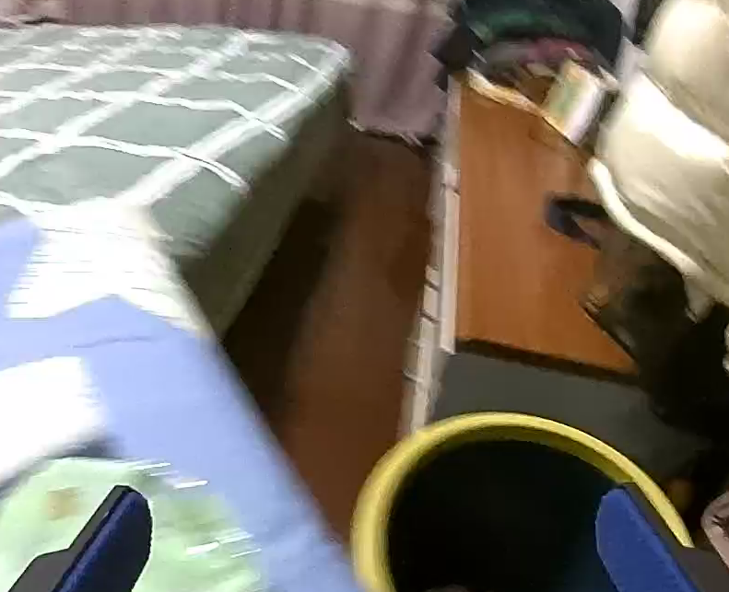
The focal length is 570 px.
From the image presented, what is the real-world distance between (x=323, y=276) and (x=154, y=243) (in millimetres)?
1539

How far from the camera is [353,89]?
284.6cm

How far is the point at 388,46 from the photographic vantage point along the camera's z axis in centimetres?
272.2

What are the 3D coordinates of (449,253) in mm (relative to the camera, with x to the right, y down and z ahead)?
(138, -70, 923)

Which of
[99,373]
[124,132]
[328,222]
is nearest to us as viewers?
[99,373]

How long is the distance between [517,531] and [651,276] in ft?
1.315

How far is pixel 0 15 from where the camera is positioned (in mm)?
2541

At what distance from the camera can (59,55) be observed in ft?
5.523

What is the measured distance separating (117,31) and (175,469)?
2311mm

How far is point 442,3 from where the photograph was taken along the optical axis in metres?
2.610

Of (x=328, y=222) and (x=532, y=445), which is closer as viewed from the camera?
(x=532, y=445)

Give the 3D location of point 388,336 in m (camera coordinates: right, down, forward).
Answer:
(0.074, 0.125, 1.752)

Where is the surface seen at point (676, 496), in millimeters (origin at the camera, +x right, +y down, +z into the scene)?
(355, 221, 542)

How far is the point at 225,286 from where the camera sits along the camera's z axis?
1151 millimetres

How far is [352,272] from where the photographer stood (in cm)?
201.7

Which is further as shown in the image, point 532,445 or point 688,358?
point 688,358

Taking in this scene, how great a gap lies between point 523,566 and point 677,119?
0.411m

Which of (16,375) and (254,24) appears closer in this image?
(16,375)

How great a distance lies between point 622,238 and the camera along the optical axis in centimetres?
72.5

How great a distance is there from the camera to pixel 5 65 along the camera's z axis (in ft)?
5.199

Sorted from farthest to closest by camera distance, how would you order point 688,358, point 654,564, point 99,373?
point 688,358
point 99,373
point 654,564

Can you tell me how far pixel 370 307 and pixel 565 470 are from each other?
4.830 ft

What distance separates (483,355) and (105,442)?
20.29 inches
